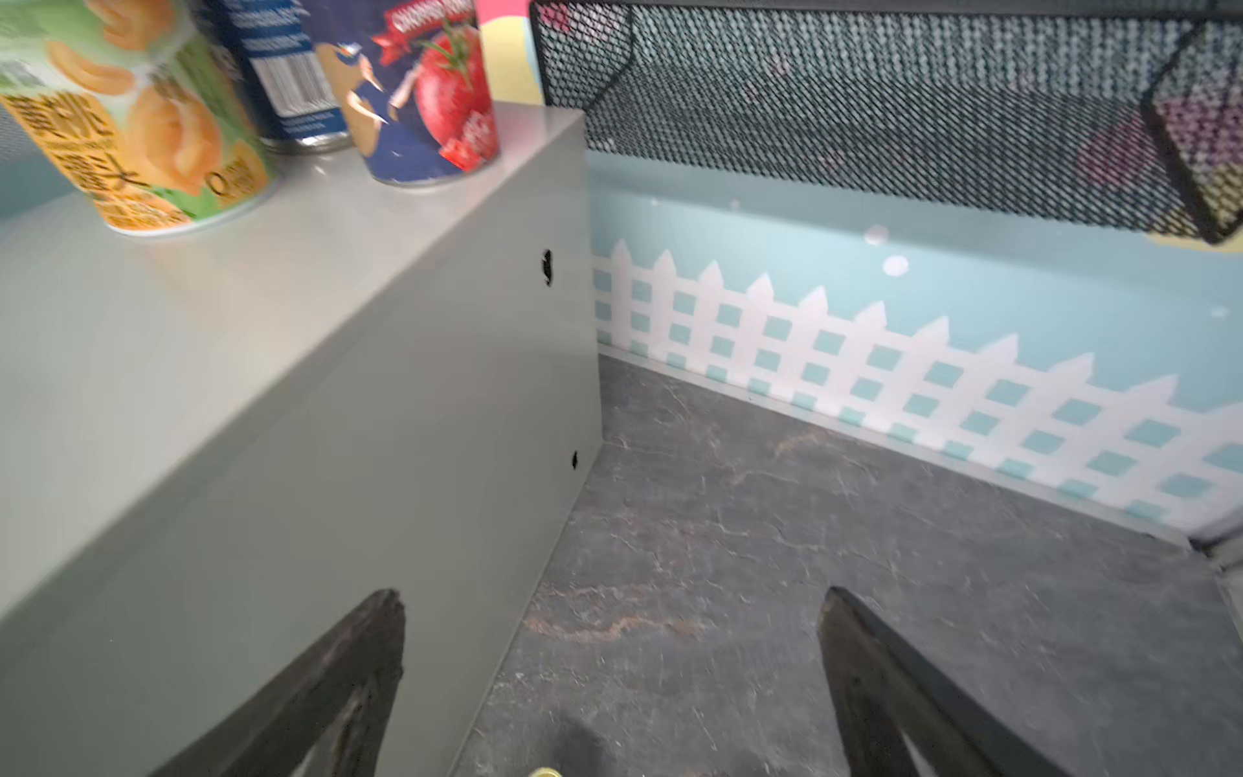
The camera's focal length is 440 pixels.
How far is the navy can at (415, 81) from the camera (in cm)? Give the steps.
Physical size ≈ 6.8 cm
Edges: (336, 97), (484, 69)
Size in the image = √((484 - 336)² + (97 - 69)²) = 151 px
Distance = focal length · physical size / size in the image = 440 · 6.8 / 151 = 19.8 cm
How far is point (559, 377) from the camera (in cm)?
35.4
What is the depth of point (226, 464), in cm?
12.7
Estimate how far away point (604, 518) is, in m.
0.475
